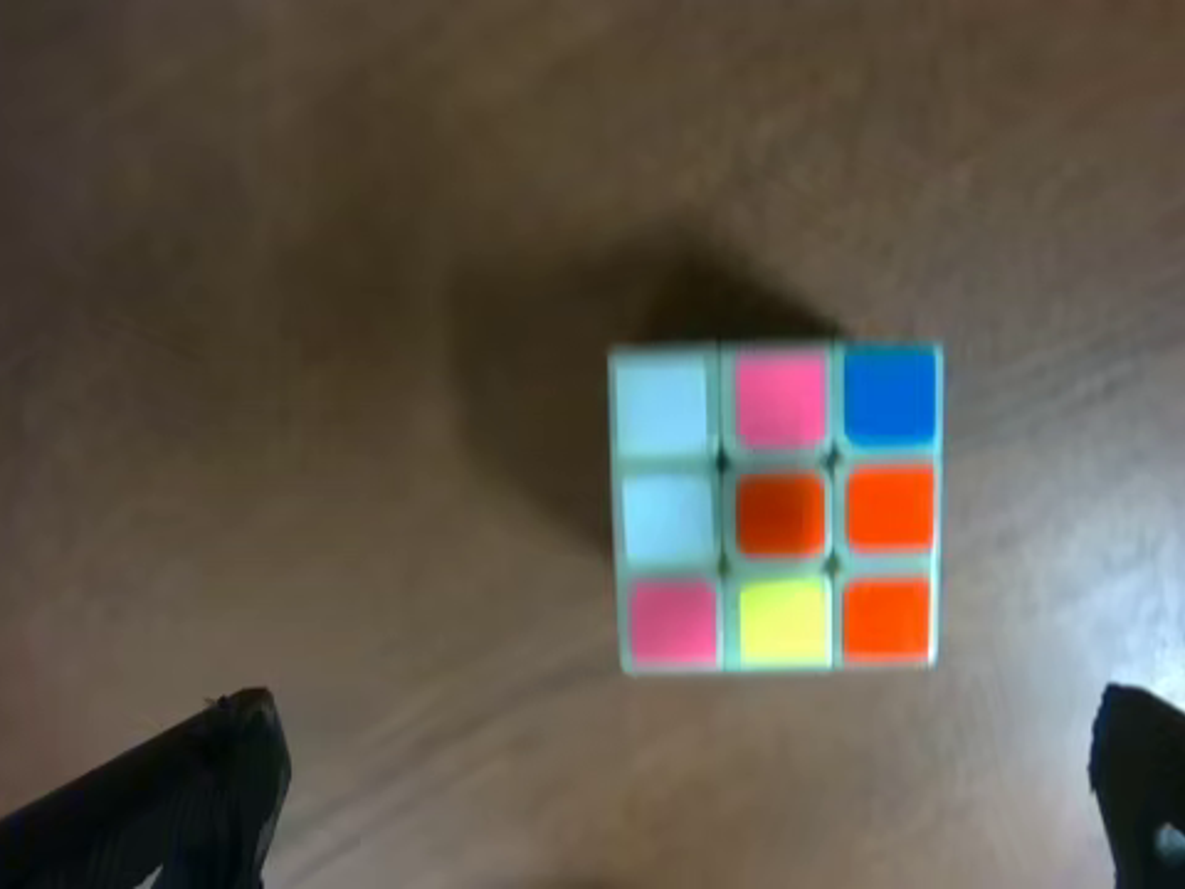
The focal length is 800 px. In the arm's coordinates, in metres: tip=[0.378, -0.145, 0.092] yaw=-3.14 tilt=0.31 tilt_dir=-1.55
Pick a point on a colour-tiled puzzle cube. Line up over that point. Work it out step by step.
Colour-tiled puzzle cube: at (778, 460)
Spot straight below the gripper: (671, 611)
Offset right in the picture ≈ 0.018 m
Offset up in the picture ≈ 0.027 m
Picture right, in the arm's axes = (cos(yaw), sin(yaw)) = (cos(-3.14), sin(-3.14)) = (-1.000, -0.002)
Picture up, in the arm's axes = (-sin(yaw), cos(yaw)) = (0.002, -1.000)
Move = offset right · picture right + offset up · picture up = 0.018 · (-1.000, -0.002) + 0.027 · (0.002, -1.000) = (-0.018, -0.027) m
New position = tip + move = (0.378, -0.145) + (-0.018, -0.027) = (0.360, -0.172) m
Length of the move = √((-0.018)² + (-0.027)²) = 0.032 m
Already lined up (within 0.02 m)? 0.032 ≥ 0.02, so no
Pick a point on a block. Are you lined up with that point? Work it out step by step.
Block: at (783, 603)
Spot straight below the gripper: (671, 611)
Offset right in the picture ≈ 0.020 m
Offset up in the picture ≈ 0.002 m
Picture right, in the arm's axes = (cos(yaw), sin(yaw)) = (cos(-3.14), sin(-3.14)) = (-1.000, -0.002)
Picture up, in the arm's axes = (-sin(yaw), cos(yaw)) = (0.002, -1.000)
Move = offset right · picture right + offset up · picture up = 0.020 · (-1.000, -0.002) + 0.002 · (0.002, -1.000) = (-0.020, -0.002) m
New position = tip + move = (0.378, -0.145) + (-0.020, -0.002) = (0.358, -0.147) m
Length of the move = √((-0.020)² + (-0.002)²) = 0.02010 m
Lined up (within 0.02 m)? 0.02010 ≥ 0.02, so no
